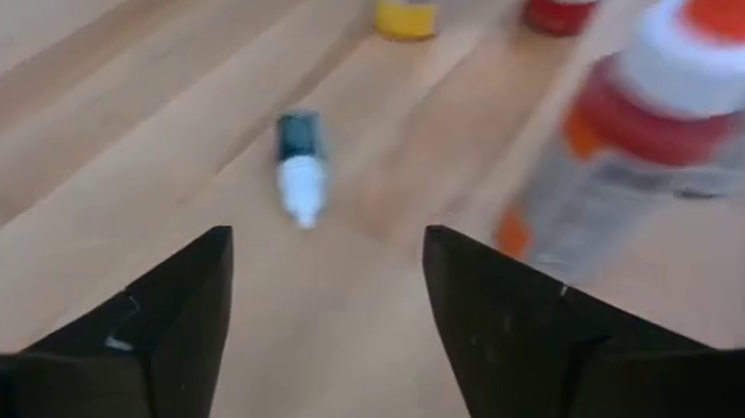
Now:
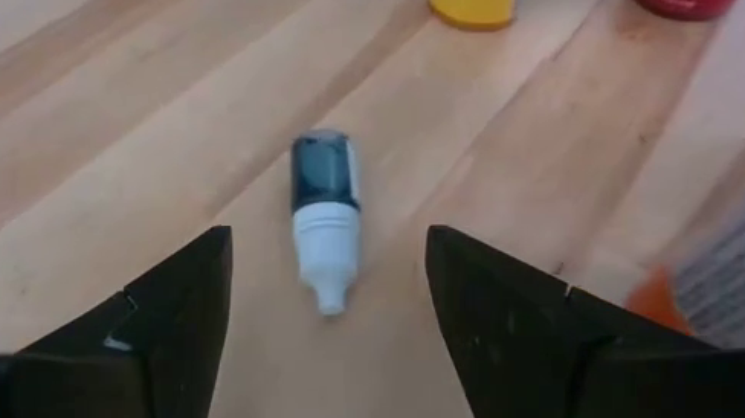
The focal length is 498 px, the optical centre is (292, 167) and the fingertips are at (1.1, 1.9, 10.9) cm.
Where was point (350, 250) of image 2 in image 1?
[319, 188]
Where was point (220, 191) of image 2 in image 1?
[215, 164]
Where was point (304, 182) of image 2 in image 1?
[287, 143]
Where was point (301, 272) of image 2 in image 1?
[284, 204]
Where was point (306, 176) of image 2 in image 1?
[288, 139]
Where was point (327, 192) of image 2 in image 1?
[304, 150]
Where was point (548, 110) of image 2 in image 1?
[457, 99]
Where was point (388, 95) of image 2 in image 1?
[343, 88]
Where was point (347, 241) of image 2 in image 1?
[317, 183]
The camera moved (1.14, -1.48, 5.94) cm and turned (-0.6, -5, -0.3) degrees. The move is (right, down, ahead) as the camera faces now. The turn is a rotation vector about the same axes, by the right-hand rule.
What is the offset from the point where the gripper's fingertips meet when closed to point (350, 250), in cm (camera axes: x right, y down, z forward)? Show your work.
Same point in image 1: (319, 188)
Lens distortion: small
With the camera's turn undone = (319, 188) rotated by (0.6, 5, 0.3) degrees = (363, 183)
Disparity in y = 183 - 250 = -67 px
Pixels from centre = 183 - 167 = 16 px
Depth = (focal length * move down - pixels from centre * move ahead) / disparity = (498 * (-1.48) - 16 * 5.94) / (-67) = (-737.04 - 95.04) / (-67) = -832.08 / (-67) = 12.4 cm
Right of the camera = (x - centre x) * depth / focal length = (350 - 292) * 12.4 / 498 = 1.4 cm
Down from the camera = (y - centre y) * depth / focal length = (250 - 167) * 12.4 / 498 = 2.1 cm
From the fingertips = (right, down, depth) - fingertips = (1.4, 2.1, 12.4) - (1.1, 1.9, 10.9) = (0.3, 0.2, 1.5) cm
Between the fingers? maybe
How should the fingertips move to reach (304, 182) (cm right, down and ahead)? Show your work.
Same point in image 1: (287, 143)
Lens distortion: small
With the camera's turn undone = (287, 143) rotated by (0.6, 5, 0.3) degrees = (331, 138)
Disparity in y = 138 - 182 = -44 px
Pixels from centre = 138 - 167 = -29 px
Depth = (focal length * move down - pixels from centre * move ahead) / disparity = (498 * (-1.48) - (-29) * 5.94) / (-44) = (-737.04 - (-172.26)) / (-44) = -564.78 / (-44) = 12.8 cm
Right of the camera = (x - centre x) * depth / focal length = (304 - 292) * 12.8 / 498 = 0.3 cm
Down from the camera = (y - centre y) * depth / focal length = (182 - 167) * 12.8 / 498 = 0.4 cm
From the fingertips = (right, down, depth) - fingertips = (0.3, 0.4, 12.8) - (1.1, 1.9, 10.9) = (-0.8, -1.5, 1.9) cm
Between the fingers? no
